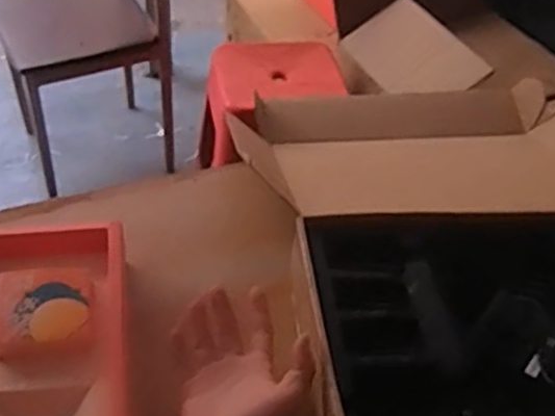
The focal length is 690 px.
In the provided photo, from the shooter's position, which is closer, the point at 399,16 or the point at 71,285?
the point at 71,285

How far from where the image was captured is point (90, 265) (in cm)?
67.8

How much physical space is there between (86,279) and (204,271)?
0.433 ft

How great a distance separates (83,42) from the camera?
1.760 m

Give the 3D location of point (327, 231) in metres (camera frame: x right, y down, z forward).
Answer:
(0.048, 0.024, 0.696)

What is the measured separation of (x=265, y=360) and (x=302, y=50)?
4.006ft

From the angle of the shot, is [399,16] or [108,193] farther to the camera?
[399,16]

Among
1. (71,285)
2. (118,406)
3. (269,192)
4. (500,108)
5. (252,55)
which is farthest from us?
(252,55)

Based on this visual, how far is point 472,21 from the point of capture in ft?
6.779

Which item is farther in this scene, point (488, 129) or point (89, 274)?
point (488, 129)

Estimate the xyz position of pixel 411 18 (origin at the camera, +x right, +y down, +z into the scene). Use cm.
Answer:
(31.8, -45.5, 174.4)

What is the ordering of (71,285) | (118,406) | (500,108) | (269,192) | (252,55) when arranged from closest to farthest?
(118,406) < (71,285) < (269,192) < (500,108) < (252,55)

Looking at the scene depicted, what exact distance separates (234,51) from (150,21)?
0.867ft

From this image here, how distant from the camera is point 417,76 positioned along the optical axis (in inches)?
65.79

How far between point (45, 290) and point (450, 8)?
68.50 inches

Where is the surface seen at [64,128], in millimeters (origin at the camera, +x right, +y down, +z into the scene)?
(-724, -267, 2308)

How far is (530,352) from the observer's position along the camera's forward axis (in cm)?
63.4

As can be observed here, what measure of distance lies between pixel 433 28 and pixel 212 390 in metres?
1.316

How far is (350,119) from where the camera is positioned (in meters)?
1.039

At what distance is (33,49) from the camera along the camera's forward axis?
1744 mm

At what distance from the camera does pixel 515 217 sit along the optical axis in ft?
2.423

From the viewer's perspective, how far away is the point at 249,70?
5.344 feet

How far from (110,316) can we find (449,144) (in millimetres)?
582
